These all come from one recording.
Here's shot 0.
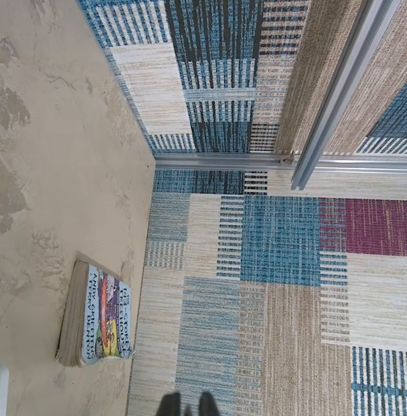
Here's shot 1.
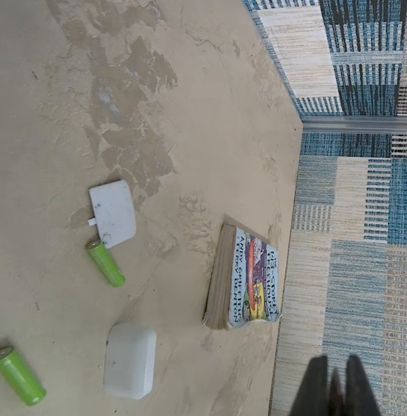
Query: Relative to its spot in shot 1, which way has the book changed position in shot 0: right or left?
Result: Left
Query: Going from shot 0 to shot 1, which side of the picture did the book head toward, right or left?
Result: Right
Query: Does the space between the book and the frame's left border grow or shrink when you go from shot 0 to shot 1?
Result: Grow
